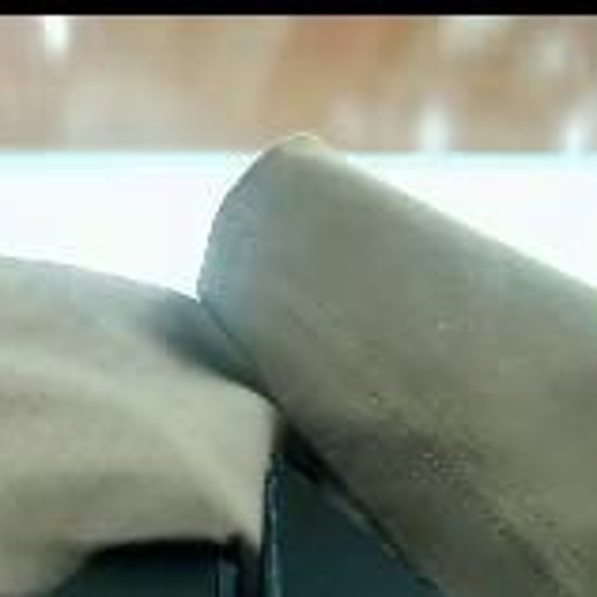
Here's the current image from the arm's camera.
- I'd like the distance from the camera to the surface at (13, 228).
- 0.761 m
- I'd like the distance from the camera to the surface at (77, 179).
- 0.819 m
- I'd like the distance from the camera to the surface at (187, 183).
- 0.862 m
- I'd like the distance from the camera to the surface at (209, 175).
- 0.878 m
- I'd like the distance from the camera to the surface at (183, 266).
- 0.800 m
- I'd like the distance from the camera to the surface at (58, 239).
- 0.770 m
